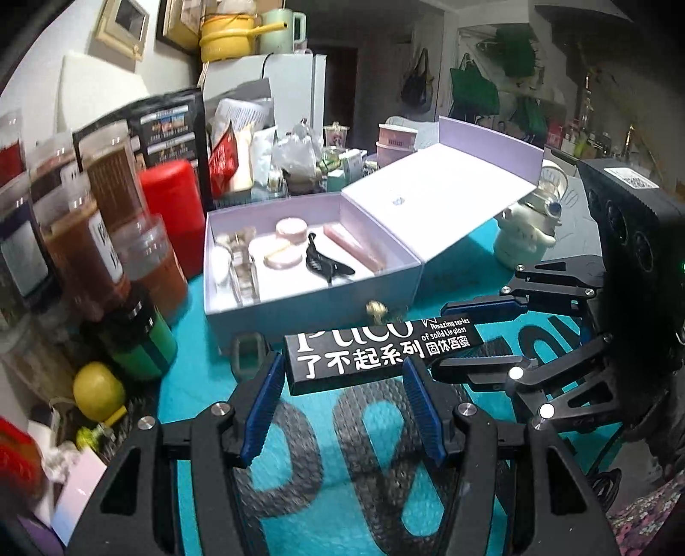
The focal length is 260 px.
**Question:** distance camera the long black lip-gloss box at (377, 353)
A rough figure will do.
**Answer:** 5in

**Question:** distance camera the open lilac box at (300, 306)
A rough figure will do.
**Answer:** 9in

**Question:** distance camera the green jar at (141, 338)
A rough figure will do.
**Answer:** 7in

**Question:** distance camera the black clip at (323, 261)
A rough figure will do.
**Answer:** 13in

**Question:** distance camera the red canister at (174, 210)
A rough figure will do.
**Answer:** 10in

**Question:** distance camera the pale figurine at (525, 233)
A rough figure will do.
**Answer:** 13in

